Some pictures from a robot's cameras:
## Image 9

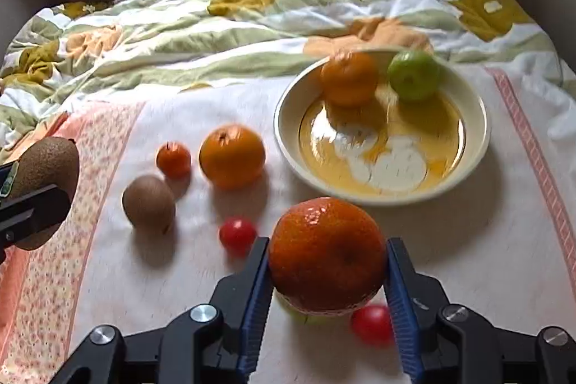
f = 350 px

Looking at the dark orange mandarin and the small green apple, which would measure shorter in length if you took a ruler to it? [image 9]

dark orange mandarin

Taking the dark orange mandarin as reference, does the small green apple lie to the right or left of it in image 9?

right

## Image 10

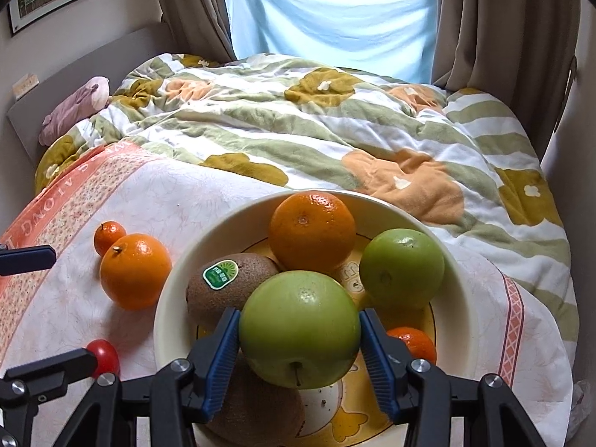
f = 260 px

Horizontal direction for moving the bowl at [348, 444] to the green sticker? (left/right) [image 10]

left

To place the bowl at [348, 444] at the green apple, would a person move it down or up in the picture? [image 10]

up

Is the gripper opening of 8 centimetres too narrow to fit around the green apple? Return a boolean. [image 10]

false

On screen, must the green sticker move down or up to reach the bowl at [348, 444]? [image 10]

down

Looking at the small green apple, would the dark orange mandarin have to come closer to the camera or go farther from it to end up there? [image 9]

farther

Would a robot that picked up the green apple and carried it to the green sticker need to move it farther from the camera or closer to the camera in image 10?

farther

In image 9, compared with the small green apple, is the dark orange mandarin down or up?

down

